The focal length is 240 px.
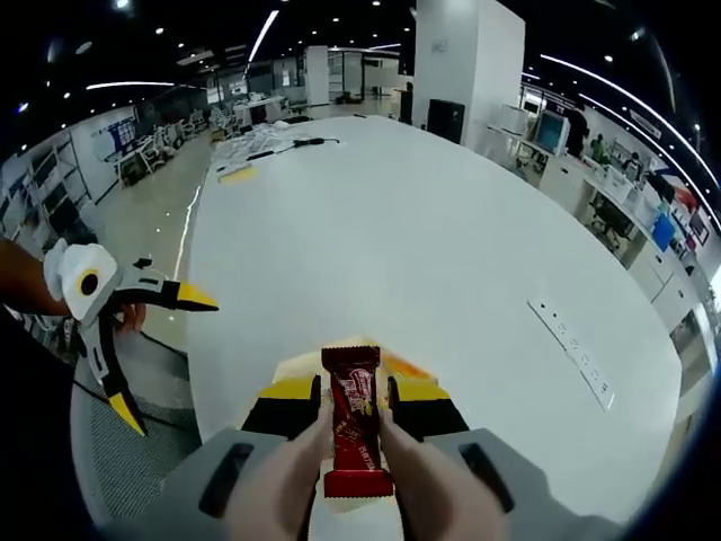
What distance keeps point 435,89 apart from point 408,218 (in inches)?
108.45

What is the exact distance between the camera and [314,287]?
0.38 meters

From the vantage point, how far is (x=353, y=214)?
530 millimetres

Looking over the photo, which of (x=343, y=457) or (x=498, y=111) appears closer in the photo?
(x=343, y=457)

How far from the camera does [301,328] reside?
33.2 cm

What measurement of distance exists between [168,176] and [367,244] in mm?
4843

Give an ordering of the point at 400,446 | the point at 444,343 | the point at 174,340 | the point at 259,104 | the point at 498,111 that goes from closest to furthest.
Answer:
the point at 400,446 → the point at 444,343 → the point at 174,340 → the point at 498,111 → the point at 259,104

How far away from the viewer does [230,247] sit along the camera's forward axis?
456 millimetres

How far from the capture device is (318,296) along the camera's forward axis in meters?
0.37

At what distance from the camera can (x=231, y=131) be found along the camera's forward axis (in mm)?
3850

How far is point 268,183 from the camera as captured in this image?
2.166ft

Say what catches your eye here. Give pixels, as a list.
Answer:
- long white power strip (572, 351)

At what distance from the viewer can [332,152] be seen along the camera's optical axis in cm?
84.0

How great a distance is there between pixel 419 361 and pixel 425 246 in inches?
9.42

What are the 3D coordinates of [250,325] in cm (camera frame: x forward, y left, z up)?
(33.2, 16.4, -8.1)

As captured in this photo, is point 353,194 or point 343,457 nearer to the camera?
point 343,457

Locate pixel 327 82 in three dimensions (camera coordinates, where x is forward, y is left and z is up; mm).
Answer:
(4636, 783, 4869)

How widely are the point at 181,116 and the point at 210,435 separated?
770.3 cm
